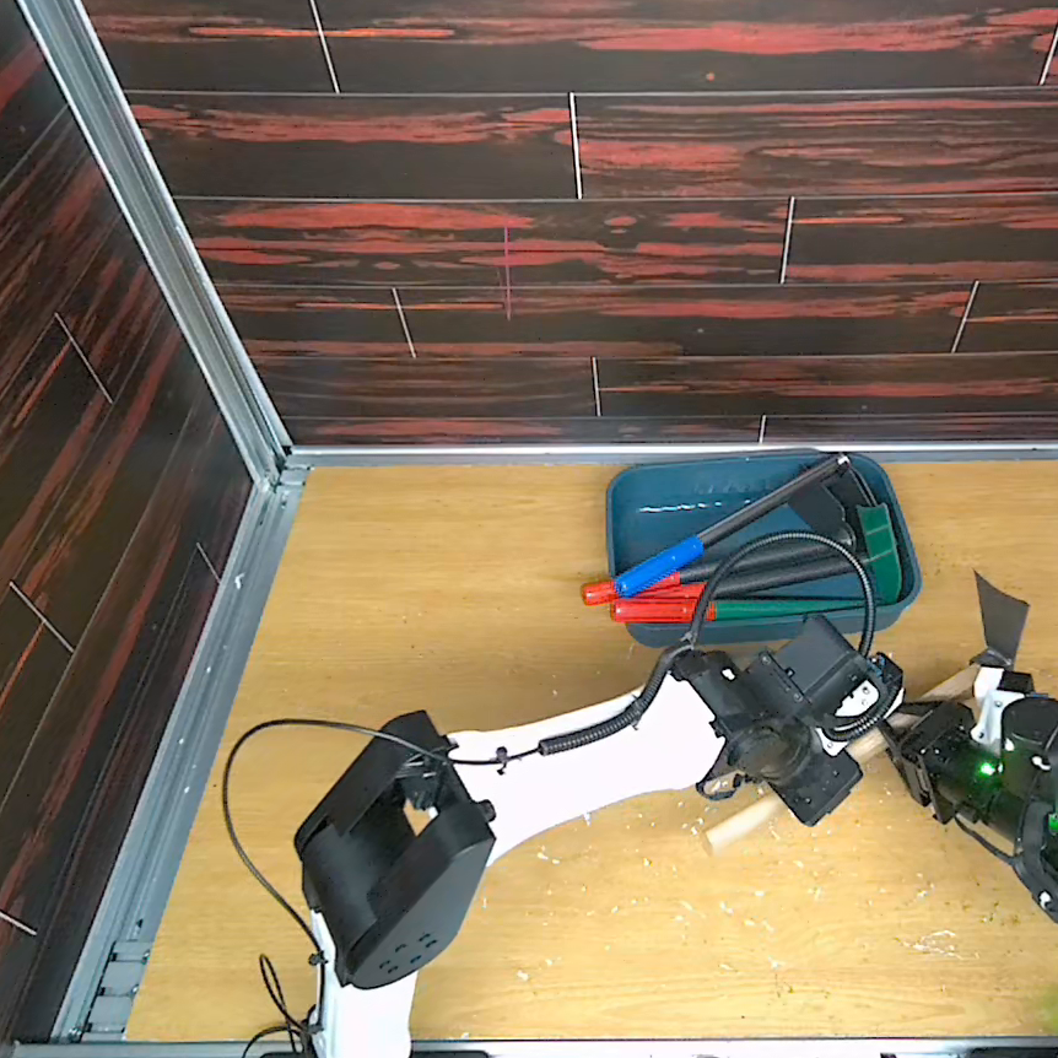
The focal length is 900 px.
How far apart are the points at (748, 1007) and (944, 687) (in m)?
0.343
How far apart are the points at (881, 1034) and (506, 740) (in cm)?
50.6
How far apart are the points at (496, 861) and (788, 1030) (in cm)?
44.0
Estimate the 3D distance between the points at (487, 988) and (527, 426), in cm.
70.6
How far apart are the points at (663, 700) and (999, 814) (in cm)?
32.5
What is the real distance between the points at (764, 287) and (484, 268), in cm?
32.1
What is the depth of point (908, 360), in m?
1.145
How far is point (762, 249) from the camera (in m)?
1.009
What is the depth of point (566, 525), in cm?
116.3
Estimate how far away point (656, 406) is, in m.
1.209
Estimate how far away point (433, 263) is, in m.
1.021
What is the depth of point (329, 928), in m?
0.484
